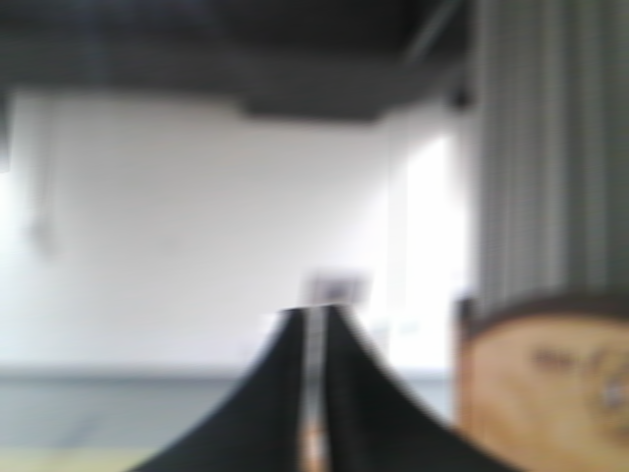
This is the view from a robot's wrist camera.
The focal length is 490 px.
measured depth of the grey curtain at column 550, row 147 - 1.25m
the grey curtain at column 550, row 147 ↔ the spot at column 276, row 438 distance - 1.35m
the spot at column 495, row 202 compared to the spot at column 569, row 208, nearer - The spot at column 569, row 208
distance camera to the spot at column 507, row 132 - 1.43m
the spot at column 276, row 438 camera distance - 0.06m
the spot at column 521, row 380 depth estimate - 1.12m
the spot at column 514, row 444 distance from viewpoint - 1.12m
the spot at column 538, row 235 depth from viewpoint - 1.26m
